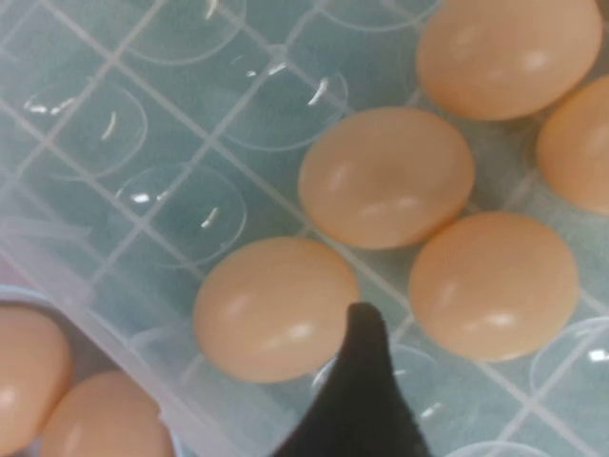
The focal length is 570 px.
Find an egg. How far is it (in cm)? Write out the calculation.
Position in the image: (495, 287)
Edges: (493, 212), (493, 361)
Span in pixels = 361 - 212 = 149 px
Actual span ≈ 4.3 cm
Depth = focal length * actual span / span in pixels = 570 * 4.3 / 149 = 16.4 cm
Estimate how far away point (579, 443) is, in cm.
19.0
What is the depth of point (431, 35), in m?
0.176
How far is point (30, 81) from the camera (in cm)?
22.3
